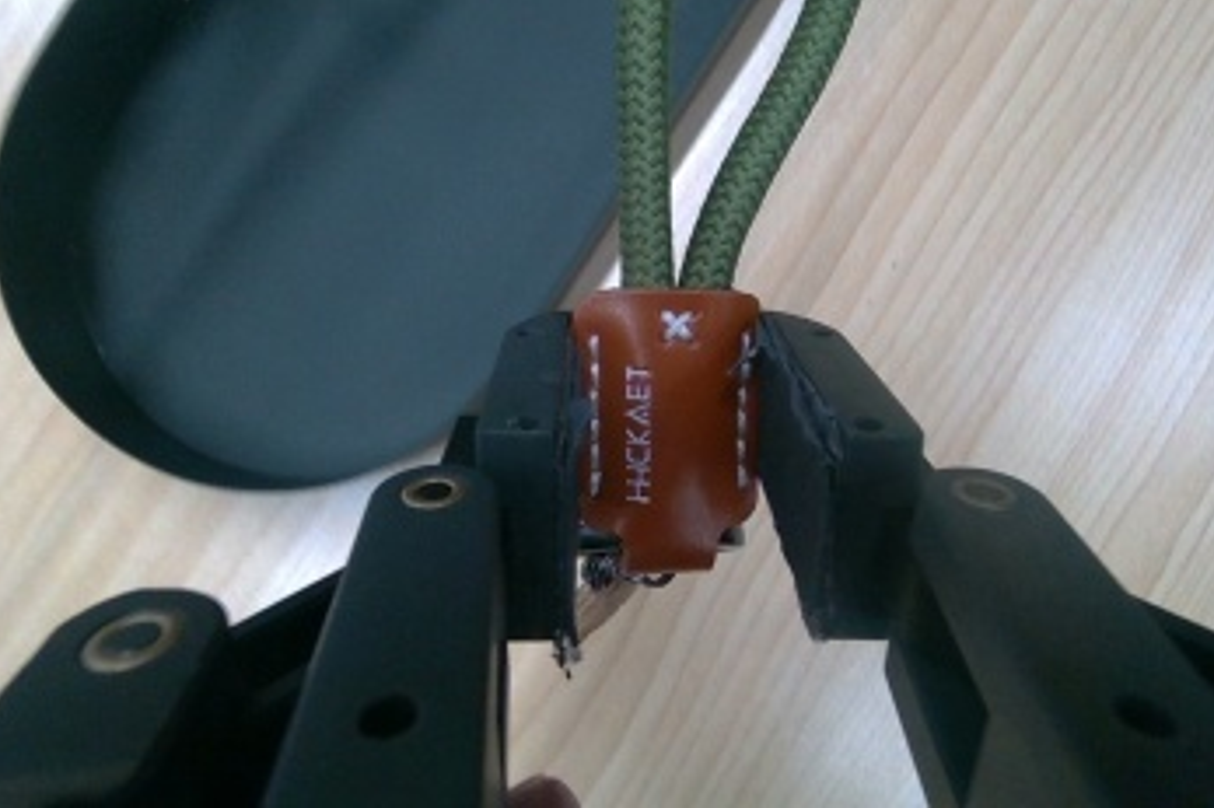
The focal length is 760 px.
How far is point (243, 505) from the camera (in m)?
0.232
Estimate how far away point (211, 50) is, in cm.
23.5
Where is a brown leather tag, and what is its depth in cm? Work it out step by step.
Location: (662, 341)
Edges: (666, 292), (666, 571)
Apparent span = 571 − 292 = 279 px
Actual span ≈ 3.7 cm
Distance from the camera = focal length × actual span / apparent span = 760 × 3.7 / 279 = 10.1 cm
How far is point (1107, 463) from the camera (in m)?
0.227
